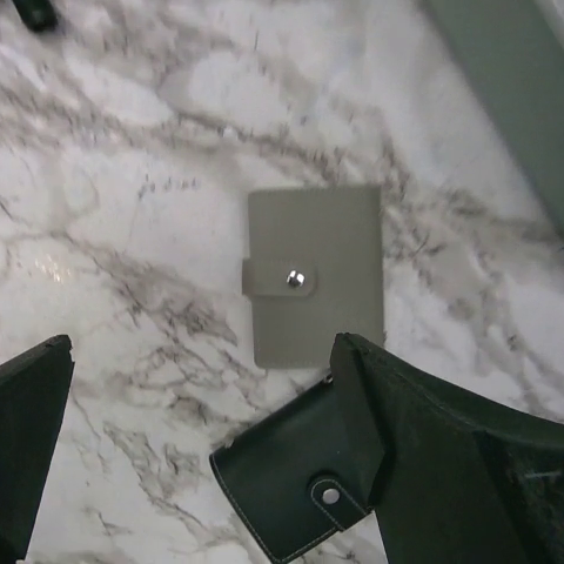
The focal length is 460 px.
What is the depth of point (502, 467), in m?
0.063
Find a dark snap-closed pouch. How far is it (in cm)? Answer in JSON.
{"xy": [295, 470], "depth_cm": 26.6}
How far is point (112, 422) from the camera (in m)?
0.294
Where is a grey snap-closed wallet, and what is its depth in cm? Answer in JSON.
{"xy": [315, 254], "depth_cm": 26.7}
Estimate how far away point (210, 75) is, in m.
0.282
